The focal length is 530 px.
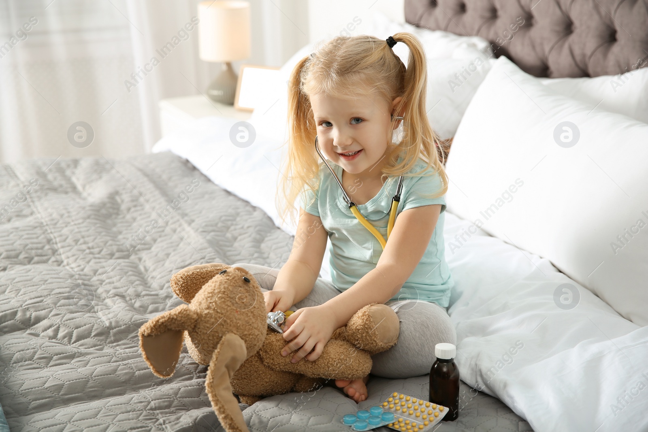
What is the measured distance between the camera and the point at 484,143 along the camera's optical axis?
47.3 inches

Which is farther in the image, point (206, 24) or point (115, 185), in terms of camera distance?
point (206, 24)

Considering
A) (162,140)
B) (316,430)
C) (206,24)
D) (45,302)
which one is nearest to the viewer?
(316,430)

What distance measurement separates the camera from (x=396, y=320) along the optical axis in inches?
32.1

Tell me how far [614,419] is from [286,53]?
8.94 feet

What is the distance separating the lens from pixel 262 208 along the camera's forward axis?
4.75 feet

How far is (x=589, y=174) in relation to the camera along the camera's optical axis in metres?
0.96

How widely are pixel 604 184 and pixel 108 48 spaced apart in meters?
2.59

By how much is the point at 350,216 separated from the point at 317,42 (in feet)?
1.09

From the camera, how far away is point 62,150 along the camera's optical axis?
112 inches

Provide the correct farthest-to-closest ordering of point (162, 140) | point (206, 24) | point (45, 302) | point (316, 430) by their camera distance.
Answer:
1. point (206, 24)
2. point (162, 140)
3. point (45, 302)
4. point (316, 430)

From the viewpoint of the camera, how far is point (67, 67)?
9.00 feet

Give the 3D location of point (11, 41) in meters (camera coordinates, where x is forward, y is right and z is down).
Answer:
(2.60, -1.52, -0.85)

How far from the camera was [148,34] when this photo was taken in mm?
2766

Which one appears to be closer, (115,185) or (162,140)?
(115,185)

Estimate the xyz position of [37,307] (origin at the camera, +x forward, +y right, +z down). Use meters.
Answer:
(0.97, -0.52, 0.17)

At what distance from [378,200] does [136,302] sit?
51 centimetres

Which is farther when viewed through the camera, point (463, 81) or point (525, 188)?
point (463, 81)

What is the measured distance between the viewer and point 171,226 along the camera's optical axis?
4.48 ft

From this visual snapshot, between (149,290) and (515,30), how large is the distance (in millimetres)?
1192

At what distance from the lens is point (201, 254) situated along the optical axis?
1193mm

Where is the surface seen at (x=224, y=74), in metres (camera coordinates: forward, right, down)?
(2.58, -0.48, -0.69)

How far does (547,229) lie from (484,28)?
2.76ft
